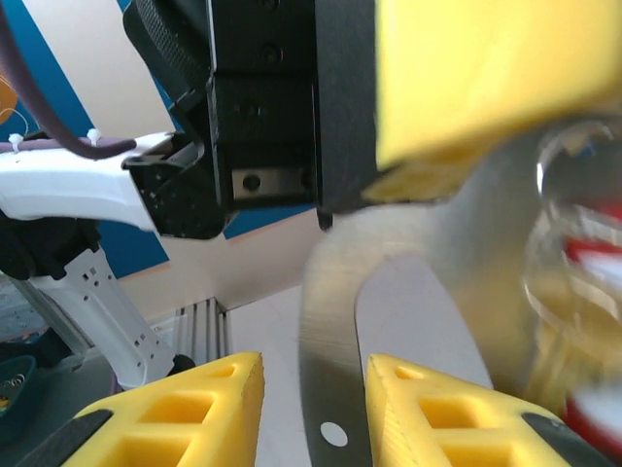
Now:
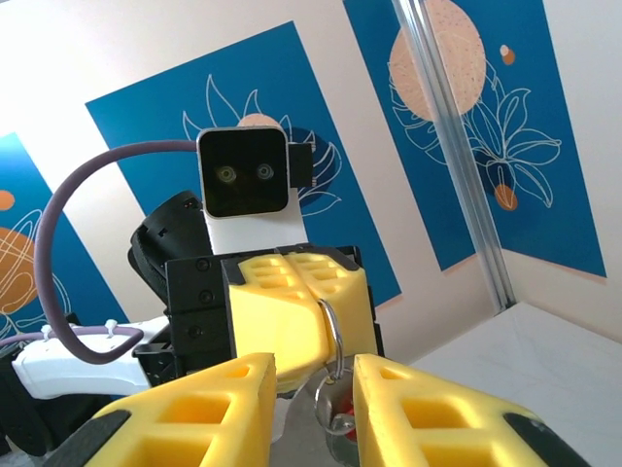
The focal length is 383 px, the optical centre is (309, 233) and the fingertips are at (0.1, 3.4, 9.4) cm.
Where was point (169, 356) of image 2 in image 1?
[170, 169]
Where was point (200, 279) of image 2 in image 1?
[263, 24]
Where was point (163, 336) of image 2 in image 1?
[162, 148]
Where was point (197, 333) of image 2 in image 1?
[252, 113]
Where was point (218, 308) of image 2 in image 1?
[286, 77]
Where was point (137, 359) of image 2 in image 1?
[128, 172]
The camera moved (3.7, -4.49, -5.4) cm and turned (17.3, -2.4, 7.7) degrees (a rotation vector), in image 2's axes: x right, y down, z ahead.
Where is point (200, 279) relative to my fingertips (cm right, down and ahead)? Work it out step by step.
In image 1: (263, 24)
Lens distortion: small
Without the rotation = (263, 24) rotated by (-17.3, 2.4, -7.7) degrees = (266, 163)
Disparity in y = 163 - 279 = -116 px
Pixels from centre = 163 - 233 = -70 px
Depth = (focal length * move down - pixels from centre * move ahead) / disparity = (383 * (-4.49) - (-70) * (-5.4)) / (-116) = (-1719.67 - 378) / (-116) = -2097.67 / (-116) = 18.1 cm
Right of the camera = (x - centre x) * depth / focal length = (200 - 309) * 18.1 / 383 = -5.2 cm
Down from the camera = (y - centre y) * depth / focal length = (279 - 233) * 18.1 / 383 = 2.2 cm
From the fingertips = (right, down, depth) - fingertips = (-5.2, 2.2, 18.1) - (0.1, 3.4, 9.4) = (-5.3, -1.2, 8.7) cm
Is that point where the fingertips would close? no
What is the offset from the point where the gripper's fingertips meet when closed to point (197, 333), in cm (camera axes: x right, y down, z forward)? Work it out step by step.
In image 1: (252, 113)
Lens distortion: small
Without the rotation = (252, 113) rotated by (-17.3, 2.4, -7.7) degrees = (263, 239)
Disparity in y = 239 - 333 = -94 px
Pixels from centre = 239 - 233 = 6 px
Depth = (focal length * move down - pixels from centre * move ahead) / disparity = (383 * (-4.49) - 6 * (-5.4)) / (-94) = (-1719.67 - (-32.4)) / (-94) = -1687.27 / (-94) = 17.9 cm
Right of the camera = (x - centre x) * depth / focal length = (197 - 309) * 17.9 / 383 = -5.2 cm
Down from the camera = (y - centre y) * depth / focal length = (333 - 233) * 17.9 / 383 = 4.7 cm
From the fingertips = (right, down, depth) - fingertips = (-5.2, 4.7, 17.9) - (0.1, 3.4, 9.4) = (-5.3, 1.3, 8.5) cm
Is that point where the fingertips would close? no
